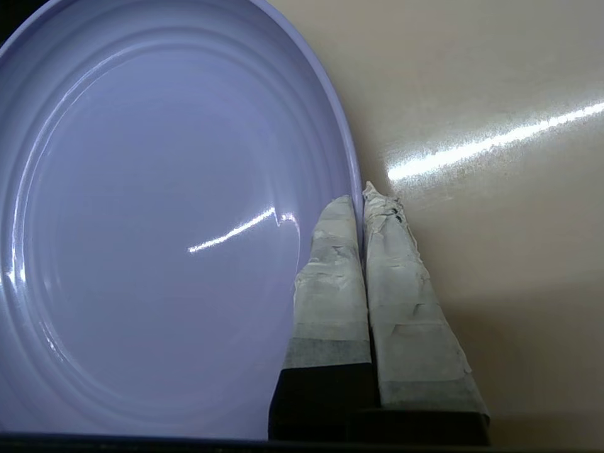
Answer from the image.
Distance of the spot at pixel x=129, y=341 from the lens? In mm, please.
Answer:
179 mm
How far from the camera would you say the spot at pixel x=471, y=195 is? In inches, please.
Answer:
5.3 in
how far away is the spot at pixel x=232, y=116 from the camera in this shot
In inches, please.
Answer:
6.7 in
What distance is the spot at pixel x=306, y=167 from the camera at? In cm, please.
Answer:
15.3 cm
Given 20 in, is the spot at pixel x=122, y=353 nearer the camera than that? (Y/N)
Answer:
Y
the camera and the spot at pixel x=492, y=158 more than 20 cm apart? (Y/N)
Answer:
N
